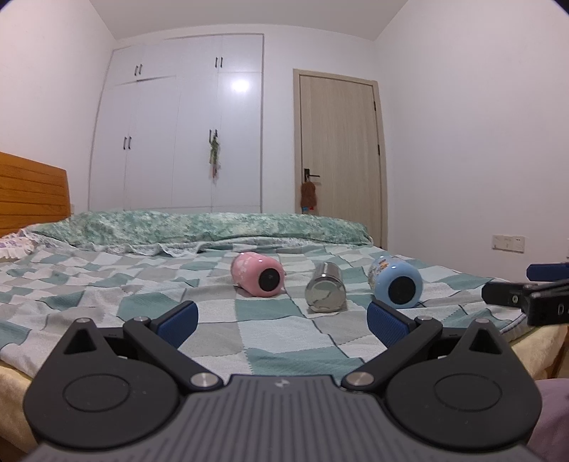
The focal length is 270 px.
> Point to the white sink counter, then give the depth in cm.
I can't answer that: there isn't a white sink counter in the photo.
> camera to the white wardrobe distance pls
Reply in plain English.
The distance between the lens and the white wardrobe is 216.8 centimetres.
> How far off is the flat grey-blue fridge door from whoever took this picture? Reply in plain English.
I don't see the flat grey-blue fridge door anywhere in the frame.
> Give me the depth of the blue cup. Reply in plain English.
The depth of the blue cup is 37.4 centimetres.
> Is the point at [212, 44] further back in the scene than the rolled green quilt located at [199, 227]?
yes
